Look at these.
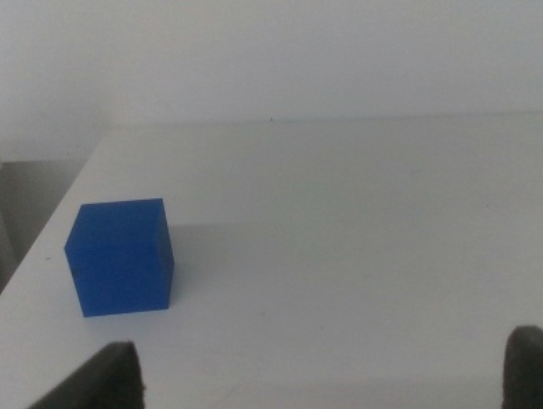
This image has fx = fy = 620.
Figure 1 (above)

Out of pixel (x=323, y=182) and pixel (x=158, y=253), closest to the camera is pixel (x=158, y=253).
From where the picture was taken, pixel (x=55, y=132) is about 66 centimetres away.
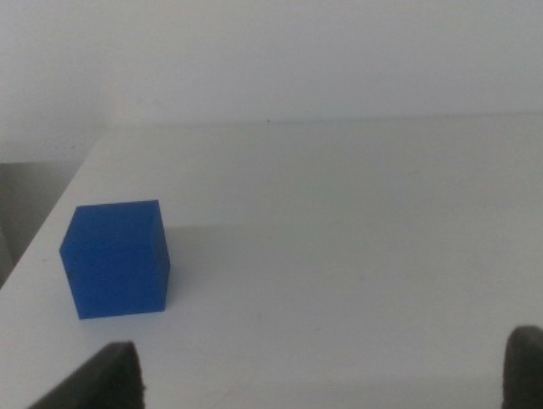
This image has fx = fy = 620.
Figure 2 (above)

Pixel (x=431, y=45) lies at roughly 59 centimetres from the camera.
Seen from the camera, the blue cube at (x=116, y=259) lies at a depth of 37 centimetres.
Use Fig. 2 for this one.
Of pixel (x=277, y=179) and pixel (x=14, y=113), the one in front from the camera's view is pixel (x=277, y=179).
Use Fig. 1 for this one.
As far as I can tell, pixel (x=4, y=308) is 41 centimetres from the camera.
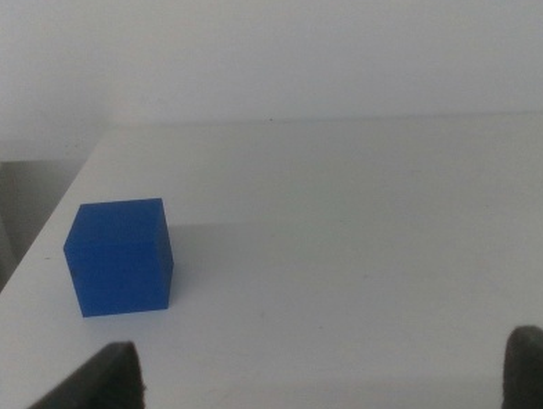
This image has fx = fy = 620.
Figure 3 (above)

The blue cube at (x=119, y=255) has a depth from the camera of 37 centimetres.
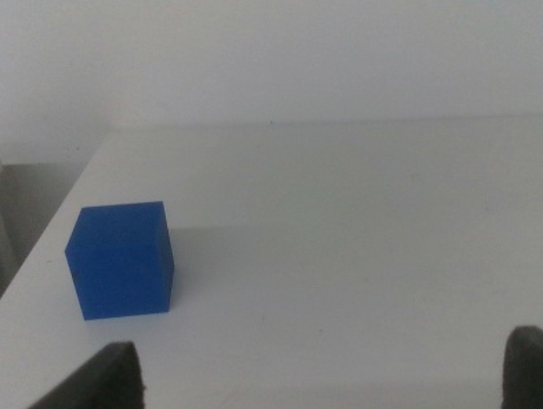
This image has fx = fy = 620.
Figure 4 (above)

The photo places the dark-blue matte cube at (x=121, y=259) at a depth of 37 centimetres.
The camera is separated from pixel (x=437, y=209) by 47 centimetres.
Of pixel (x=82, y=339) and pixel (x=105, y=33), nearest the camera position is pixel (x=82, y=339).
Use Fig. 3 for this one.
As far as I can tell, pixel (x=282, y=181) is 53 centimetres from the camera.
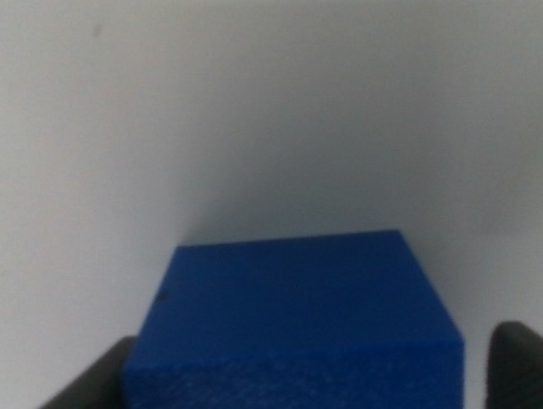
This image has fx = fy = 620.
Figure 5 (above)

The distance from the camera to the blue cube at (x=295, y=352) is 8 centimetres.
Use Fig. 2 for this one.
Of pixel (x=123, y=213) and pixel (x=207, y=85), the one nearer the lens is pixel (x=123, y=213).
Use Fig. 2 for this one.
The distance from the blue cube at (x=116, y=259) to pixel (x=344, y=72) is 33 centimetres.
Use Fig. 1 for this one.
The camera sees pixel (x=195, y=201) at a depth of 51 centimetres.
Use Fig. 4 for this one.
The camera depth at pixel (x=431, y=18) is 58 centimetres.
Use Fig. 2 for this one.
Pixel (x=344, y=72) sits 61 centimetres from the camera.
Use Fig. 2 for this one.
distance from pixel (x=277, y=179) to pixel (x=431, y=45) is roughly 20 centimetres
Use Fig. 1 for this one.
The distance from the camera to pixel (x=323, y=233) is 45 centimetres.
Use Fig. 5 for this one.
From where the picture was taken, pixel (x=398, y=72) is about 13 centimetres away.
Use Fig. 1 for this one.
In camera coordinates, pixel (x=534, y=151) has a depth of 54 centimetres.
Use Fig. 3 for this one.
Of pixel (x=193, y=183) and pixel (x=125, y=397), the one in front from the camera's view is pixel (x=125, y=397).
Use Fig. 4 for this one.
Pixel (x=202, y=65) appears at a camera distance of 61 centimetres.
